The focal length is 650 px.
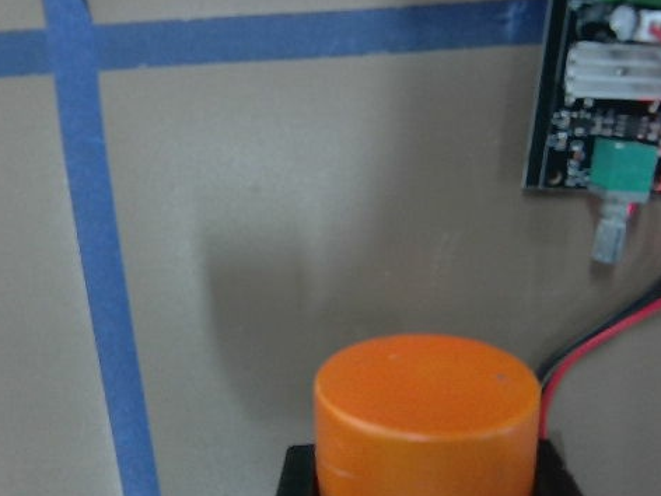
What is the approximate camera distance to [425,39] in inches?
5.78

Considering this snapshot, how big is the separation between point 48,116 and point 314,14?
6.6 centimetres

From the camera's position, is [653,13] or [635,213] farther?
[635,213]

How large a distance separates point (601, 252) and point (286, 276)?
7.6 cm

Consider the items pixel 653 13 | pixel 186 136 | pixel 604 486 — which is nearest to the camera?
pixel 653 13

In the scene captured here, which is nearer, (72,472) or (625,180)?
(625,180)

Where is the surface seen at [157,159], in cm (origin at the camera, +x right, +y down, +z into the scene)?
(-4.1, -2.1, 15.6)

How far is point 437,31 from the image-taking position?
146 mm

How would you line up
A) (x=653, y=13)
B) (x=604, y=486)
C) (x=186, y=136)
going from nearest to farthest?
(x=653, y=13) → (x=186, y=136) → (x=604, y=486)

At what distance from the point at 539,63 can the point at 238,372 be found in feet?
0.344

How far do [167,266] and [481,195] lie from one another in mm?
79

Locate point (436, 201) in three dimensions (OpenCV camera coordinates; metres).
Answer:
(0.026, -0.011, 0.156)

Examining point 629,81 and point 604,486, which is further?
point 604,486

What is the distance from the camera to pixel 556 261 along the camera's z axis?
0.159m

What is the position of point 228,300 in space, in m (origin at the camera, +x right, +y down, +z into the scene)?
(-0.025, 0.013, 0.165)

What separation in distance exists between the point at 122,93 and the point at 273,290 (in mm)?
58

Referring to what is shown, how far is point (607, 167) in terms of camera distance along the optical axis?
0.461 ft

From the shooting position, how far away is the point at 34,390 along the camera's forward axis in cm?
17.3

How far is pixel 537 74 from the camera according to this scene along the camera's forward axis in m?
0.148

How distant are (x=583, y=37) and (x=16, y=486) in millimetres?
183

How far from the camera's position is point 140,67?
151 millimetres

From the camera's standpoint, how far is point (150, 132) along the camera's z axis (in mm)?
155

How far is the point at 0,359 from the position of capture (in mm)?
171
